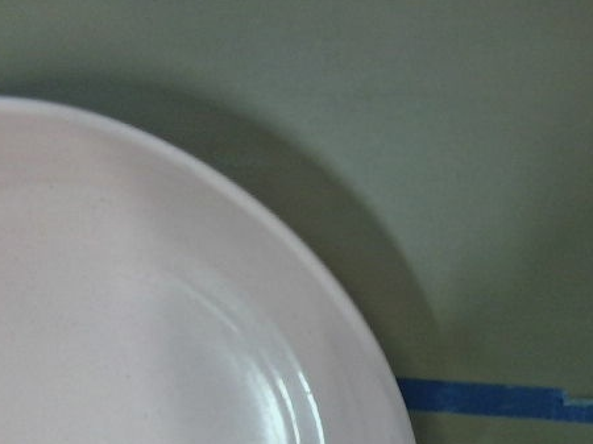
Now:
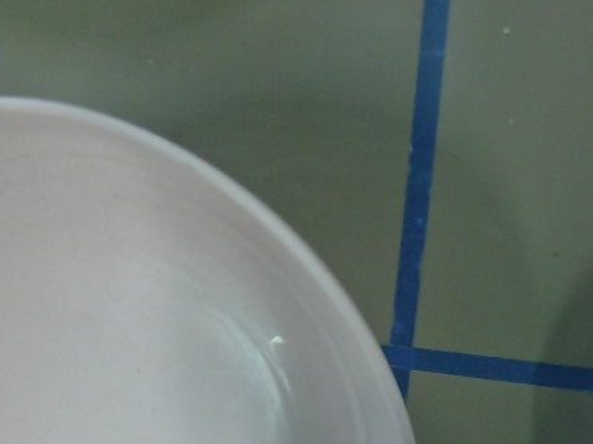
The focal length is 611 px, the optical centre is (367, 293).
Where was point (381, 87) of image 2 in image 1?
out of view
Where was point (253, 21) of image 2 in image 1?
out of view
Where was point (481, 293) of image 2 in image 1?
out of view
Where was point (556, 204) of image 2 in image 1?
out of view
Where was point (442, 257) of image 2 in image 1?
out of view
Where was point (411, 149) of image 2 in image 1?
out of view
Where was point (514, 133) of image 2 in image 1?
out of view
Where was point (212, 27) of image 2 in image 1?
out of view
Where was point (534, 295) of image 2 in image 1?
out of view
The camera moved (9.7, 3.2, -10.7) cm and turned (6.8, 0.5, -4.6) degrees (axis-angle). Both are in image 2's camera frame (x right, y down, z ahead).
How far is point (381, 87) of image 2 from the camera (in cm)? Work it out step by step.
Same point in image 1: out of view, so can't triangulate
Depth ≈ 23.7 cm
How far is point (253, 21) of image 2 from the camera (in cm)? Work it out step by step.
Same point in image 1: out of view, so can't triangulate
Depth ≈ 24.1 cm
